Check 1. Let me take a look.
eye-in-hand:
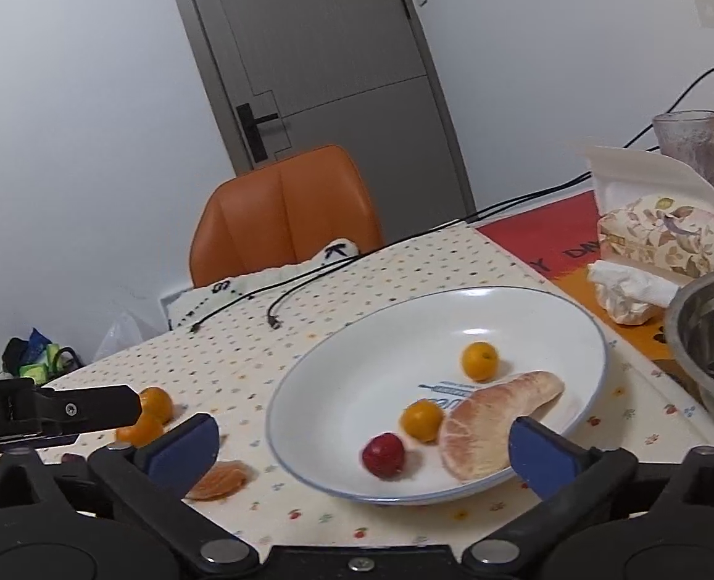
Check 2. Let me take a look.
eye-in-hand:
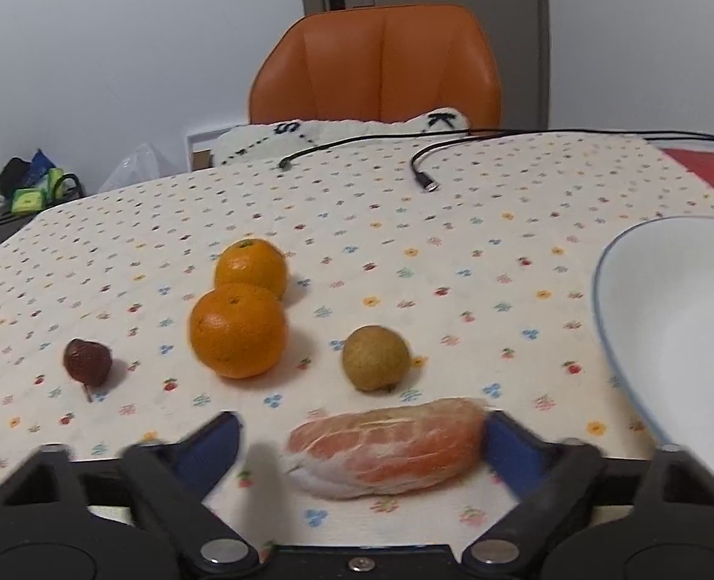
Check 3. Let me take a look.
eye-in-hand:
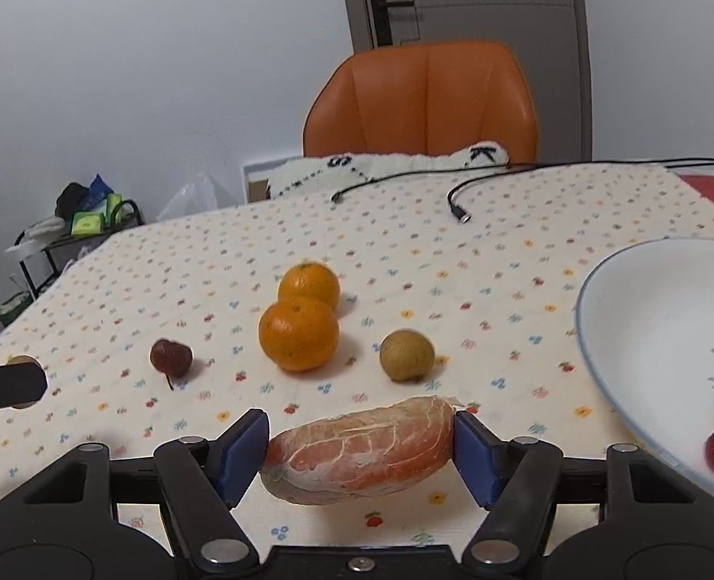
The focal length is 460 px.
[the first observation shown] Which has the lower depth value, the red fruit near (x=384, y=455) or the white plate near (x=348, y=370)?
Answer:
The red fruit.
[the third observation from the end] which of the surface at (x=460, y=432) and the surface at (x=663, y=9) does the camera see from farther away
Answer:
The surface at (x=663, y=9).
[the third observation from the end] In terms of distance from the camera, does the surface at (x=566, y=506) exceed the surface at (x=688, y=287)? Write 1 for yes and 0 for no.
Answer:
0
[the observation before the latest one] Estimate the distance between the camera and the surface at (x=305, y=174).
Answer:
41.3 cm.
